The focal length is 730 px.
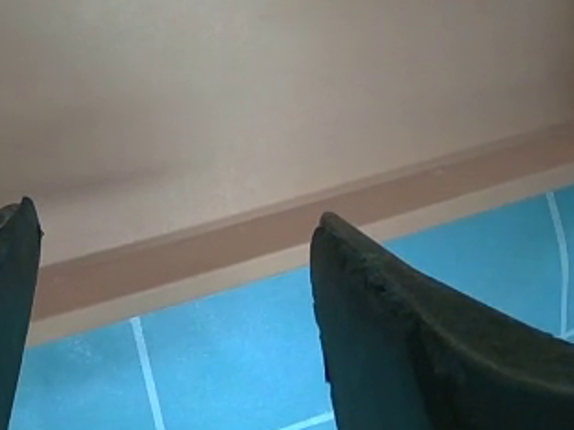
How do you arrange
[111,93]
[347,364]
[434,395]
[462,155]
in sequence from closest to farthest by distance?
1. [434,395]
2. [347,364]
3. [111,93]
4. [462,155]

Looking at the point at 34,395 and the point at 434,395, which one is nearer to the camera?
the point at 434,395

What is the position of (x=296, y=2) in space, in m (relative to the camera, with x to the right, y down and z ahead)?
(0.003, -0.064, 0.217)

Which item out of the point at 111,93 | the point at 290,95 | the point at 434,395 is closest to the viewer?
the point at 434,395

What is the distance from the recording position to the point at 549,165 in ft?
0.81

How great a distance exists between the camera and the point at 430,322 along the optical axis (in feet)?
0.30

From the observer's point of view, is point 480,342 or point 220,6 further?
point 220,6

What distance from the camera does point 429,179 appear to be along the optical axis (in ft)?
0.81

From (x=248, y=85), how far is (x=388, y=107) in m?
0.05

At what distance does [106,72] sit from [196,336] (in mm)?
99

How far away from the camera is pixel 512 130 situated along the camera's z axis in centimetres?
25.9

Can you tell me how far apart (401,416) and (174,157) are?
137mm

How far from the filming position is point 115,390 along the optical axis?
0.25 metres

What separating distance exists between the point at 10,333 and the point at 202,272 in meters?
0.09

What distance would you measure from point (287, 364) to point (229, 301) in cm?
3.4

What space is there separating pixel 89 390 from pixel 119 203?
7.1cm

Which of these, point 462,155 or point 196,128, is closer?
point 196,128

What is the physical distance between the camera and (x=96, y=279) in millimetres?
209

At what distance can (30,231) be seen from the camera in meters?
0.14

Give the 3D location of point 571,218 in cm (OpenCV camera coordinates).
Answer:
(10.8, 0.0, 29.8)

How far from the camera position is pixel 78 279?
0.21 meters

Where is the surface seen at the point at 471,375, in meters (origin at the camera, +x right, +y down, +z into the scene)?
(0.017, 0.015, 0.074)

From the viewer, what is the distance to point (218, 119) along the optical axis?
0.22 m
